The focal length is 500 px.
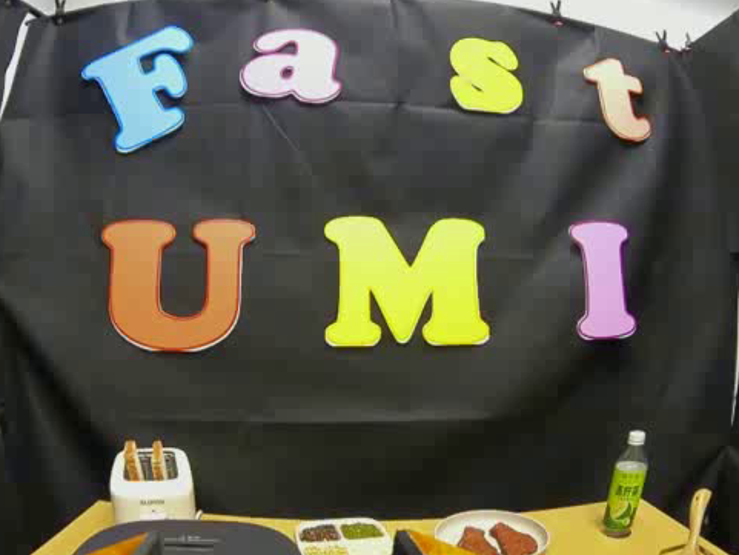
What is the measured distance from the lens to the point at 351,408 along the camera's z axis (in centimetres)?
94.8

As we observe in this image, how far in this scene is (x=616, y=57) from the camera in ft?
3.722

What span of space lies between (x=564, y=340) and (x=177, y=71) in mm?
1092

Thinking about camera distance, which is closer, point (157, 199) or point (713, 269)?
point (157, 199)

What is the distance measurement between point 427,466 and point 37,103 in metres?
1.271

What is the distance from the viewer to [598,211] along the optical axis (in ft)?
3.514

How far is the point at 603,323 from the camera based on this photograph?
3.367 ft

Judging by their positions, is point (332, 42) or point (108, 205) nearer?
point (108, 205)

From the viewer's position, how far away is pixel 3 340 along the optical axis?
79.3 cm

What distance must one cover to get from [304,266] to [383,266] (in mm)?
162

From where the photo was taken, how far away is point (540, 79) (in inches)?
43.48

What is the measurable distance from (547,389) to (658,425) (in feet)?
1.149

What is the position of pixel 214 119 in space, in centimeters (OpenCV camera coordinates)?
(-32.1, -39.8, 97.6)

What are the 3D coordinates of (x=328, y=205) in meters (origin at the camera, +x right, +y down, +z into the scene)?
(-0.083, -0.172, 1.011)

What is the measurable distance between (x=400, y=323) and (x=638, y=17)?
4.388 ft

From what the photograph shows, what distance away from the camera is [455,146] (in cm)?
105.5

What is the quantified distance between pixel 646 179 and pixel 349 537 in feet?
3.693

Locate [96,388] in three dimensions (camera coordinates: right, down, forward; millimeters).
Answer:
(-534, 240, 831)

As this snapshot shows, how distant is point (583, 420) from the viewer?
1009mm

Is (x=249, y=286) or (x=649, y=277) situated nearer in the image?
(x=249, y=286)

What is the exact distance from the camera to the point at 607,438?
3.298ft
